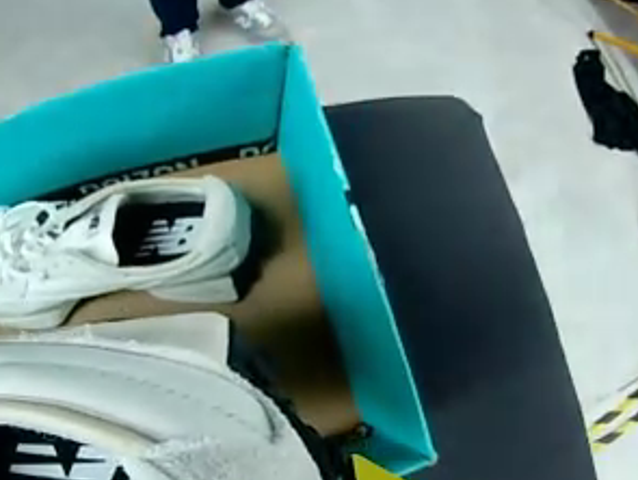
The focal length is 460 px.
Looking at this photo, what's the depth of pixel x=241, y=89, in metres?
0.327 metres
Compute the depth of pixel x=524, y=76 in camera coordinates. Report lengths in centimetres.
155.9 centimetres
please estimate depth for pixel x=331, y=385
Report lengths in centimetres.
37.8 centimetres
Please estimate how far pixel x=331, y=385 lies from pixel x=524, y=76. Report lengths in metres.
1.605 metres
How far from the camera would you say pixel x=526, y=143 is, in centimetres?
146.7 centimetres
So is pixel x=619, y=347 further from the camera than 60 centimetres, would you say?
yes
